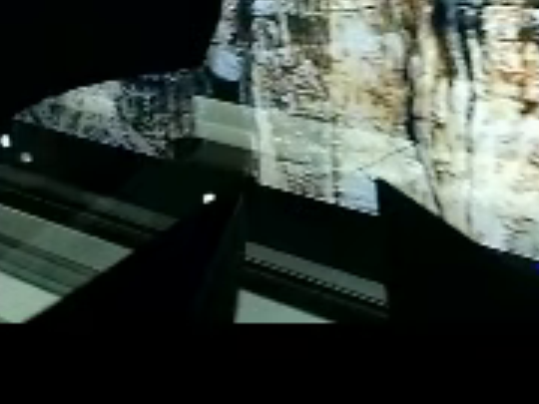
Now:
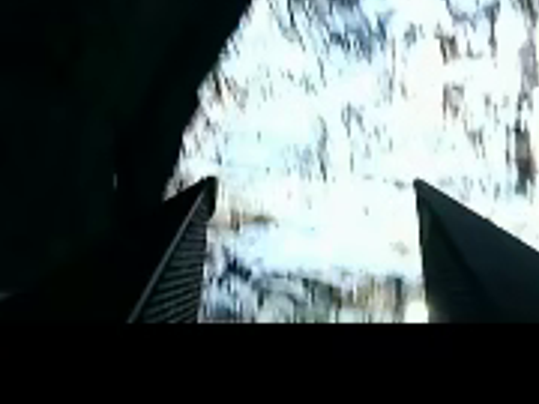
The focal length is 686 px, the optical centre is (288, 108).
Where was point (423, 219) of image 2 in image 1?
on the gripper
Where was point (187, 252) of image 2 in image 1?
on the gripper
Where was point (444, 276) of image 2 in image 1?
on the gripper
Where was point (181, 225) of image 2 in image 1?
on the gripper
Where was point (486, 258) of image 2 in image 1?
on the gripper
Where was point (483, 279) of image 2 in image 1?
on the gripper
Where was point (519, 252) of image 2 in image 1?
on the gripper
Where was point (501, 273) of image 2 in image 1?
on the gripper
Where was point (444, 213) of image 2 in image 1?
on the gripper
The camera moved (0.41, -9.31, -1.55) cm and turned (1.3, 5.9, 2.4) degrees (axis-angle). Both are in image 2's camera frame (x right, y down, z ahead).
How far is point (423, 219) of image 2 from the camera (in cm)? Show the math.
In image 1: it moves with the camera, so can't triangulate
Depth ~ 15.1 cm
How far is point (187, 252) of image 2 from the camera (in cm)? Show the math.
In image 1: it moves with the camera, so can't triangulate
Depth ~ 14.0 cm
